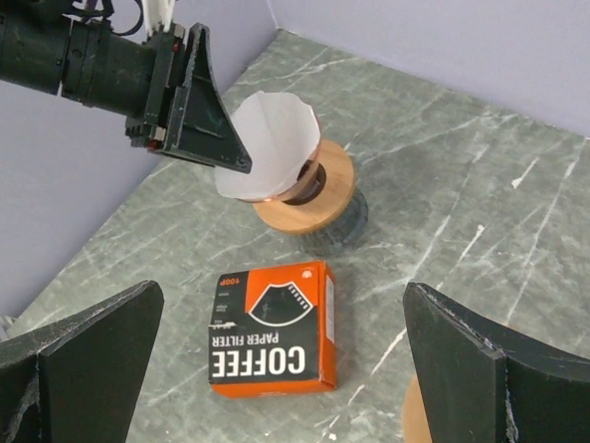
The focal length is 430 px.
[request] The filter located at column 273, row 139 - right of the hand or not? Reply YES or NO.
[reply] NO
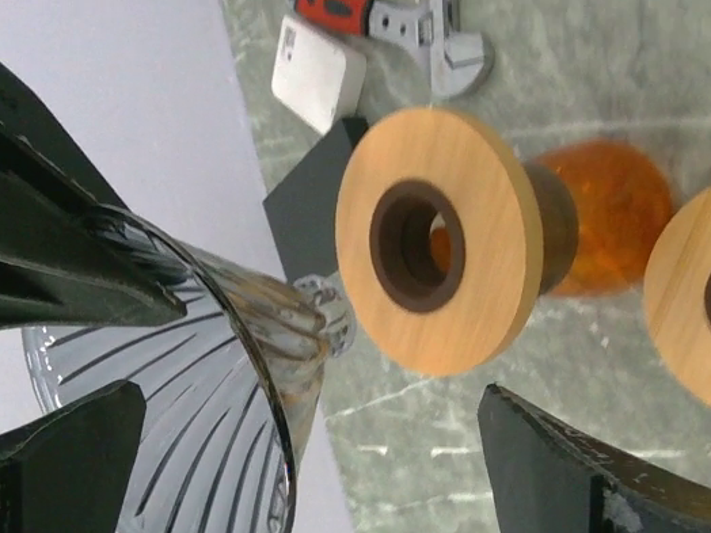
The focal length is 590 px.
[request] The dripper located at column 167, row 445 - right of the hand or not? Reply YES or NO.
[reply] NO
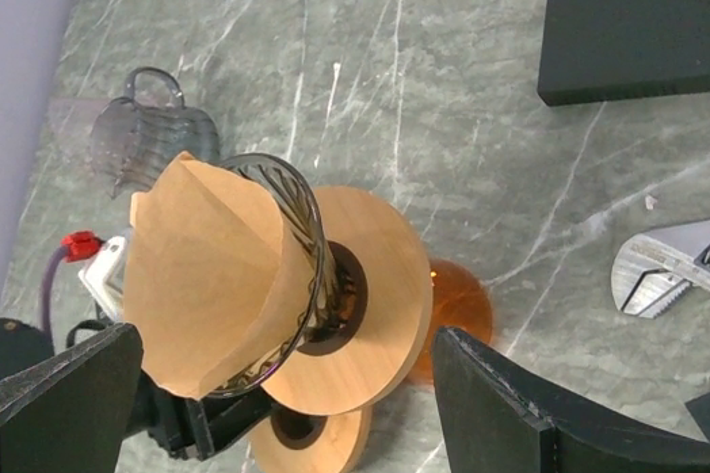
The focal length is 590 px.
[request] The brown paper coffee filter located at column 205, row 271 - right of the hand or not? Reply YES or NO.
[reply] NO
